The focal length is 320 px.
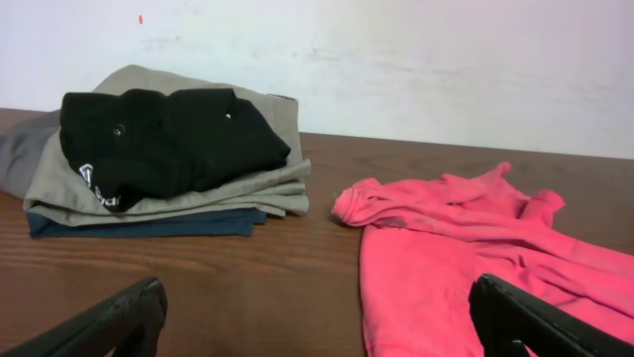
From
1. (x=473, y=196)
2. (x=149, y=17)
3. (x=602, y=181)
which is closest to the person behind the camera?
(x=473, y=196)

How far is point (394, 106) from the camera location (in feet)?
1.997

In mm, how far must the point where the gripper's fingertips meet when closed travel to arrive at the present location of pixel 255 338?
195

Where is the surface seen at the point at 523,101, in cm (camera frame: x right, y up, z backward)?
(40.2, 15.2, -62.8)

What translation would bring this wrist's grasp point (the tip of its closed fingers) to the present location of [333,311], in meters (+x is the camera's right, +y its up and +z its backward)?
(0.014, -0.086, -0.194)

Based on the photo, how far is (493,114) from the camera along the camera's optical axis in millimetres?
636

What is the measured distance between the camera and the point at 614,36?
1.892 ft

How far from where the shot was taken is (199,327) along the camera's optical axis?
0.259m

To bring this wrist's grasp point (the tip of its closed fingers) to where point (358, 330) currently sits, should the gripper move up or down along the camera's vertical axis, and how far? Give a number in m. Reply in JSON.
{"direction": "down", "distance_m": 0.097}

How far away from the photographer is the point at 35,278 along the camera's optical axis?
27.6cm

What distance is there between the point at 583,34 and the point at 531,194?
312 millimetres

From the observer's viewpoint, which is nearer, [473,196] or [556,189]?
[473,196]

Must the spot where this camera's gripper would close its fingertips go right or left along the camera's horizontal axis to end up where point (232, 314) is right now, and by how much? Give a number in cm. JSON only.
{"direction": "left", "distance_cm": 7.3}

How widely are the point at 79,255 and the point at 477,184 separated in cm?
47.8

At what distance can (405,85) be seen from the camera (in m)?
0.589

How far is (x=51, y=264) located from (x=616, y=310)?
567 mm

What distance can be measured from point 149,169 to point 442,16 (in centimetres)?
50.5

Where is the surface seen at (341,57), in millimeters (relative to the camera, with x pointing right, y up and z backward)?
(38, 209, -551)

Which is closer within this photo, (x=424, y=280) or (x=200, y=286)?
(x=200, y=286)

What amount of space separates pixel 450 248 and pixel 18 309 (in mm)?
412

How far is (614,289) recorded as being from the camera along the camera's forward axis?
1.201ft

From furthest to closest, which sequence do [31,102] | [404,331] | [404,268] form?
1. [31,102]
2. [404,268]
3. [404,331]

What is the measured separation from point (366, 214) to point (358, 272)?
7.8cm

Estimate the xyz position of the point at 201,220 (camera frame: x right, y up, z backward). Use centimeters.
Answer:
(-12.9, -4.6, -35.2)

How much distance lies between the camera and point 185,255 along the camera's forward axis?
322 mm

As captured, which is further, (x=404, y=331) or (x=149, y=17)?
(x=149, y=17)

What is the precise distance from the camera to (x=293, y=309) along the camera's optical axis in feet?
0.935
